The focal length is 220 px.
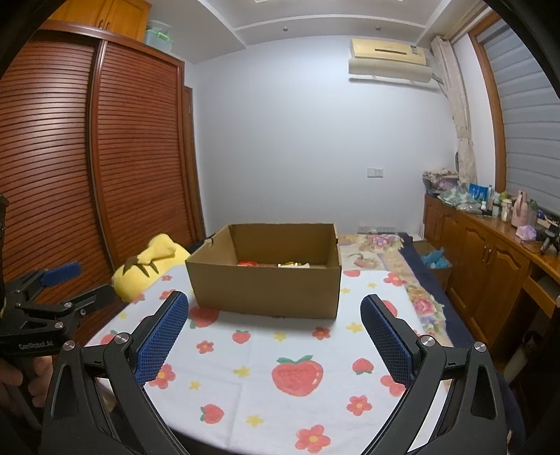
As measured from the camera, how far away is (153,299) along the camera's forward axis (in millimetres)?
480

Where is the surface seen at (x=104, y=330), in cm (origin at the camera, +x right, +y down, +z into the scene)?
(-39.5, 22.9, 34.4)

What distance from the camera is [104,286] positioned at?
0.125 meters

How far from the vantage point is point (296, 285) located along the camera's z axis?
37.0cm

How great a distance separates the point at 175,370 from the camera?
281 mm

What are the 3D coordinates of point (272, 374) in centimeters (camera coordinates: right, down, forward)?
(-0.3, 22.2, 28.4)

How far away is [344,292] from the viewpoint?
469mm

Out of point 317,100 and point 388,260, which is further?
point 317,100

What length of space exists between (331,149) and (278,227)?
1.695m

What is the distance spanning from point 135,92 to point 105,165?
1.473 feet

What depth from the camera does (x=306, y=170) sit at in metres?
2.107

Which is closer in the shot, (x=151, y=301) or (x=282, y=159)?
(x=151, y=301)

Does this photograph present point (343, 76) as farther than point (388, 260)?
Yes

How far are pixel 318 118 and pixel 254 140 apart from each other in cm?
69.9

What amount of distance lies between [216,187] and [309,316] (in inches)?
88.16

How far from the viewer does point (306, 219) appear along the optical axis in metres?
2.283

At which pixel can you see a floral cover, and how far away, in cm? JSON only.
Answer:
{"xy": [385, 252], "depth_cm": 123.9}

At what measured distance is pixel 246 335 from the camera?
369mm
